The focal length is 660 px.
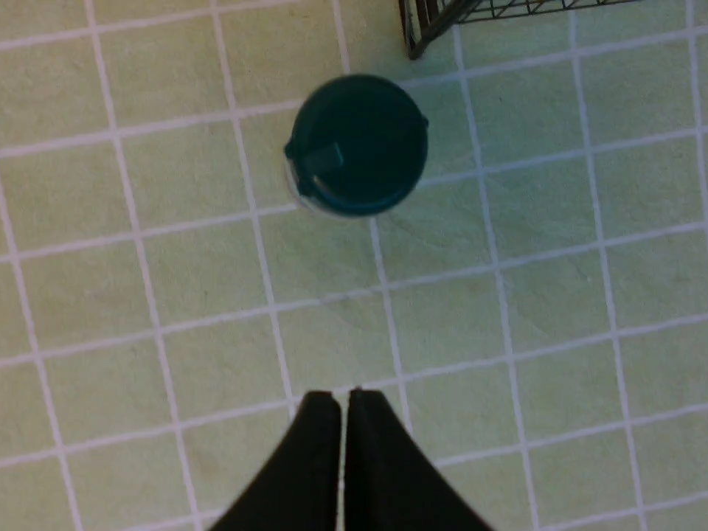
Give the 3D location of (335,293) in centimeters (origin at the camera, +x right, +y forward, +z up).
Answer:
(-0.8, 27.7, -1.2)

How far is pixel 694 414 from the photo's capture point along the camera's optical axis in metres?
0.301

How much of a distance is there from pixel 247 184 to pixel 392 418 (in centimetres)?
18.5

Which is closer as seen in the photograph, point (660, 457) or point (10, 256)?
point (10, 256)

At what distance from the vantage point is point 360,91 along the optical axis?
0.176 m

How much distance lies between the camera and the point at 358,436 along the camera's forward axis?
98 mm

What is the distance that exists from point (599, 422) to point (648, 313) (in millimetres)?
52

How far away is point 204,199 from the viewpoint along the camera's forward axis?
269 millimetres

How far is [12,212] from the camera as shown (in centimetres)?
26.1

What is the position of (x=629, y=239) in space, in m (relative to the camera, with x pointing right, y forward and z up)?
(0.118, 0.292, 0.011)

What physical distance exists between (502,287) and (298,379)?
9.5cm

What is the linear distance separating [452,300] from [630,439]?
102mm

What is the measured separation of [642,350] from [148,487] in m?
0.219

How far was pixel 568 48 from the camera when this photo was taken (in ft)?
0.935

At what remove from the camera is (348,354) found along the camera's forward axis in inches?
10.98

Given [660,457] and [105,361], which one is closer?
[105,361]

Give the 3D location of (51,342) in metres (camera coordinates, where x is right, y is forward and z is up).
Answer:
(-0.121, 0.264, -0.031)

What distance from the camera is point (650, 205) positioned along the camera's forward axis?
29.2cm

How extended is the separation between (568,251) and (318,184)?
15.2cm

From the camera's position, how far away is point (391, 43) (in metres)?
0.276
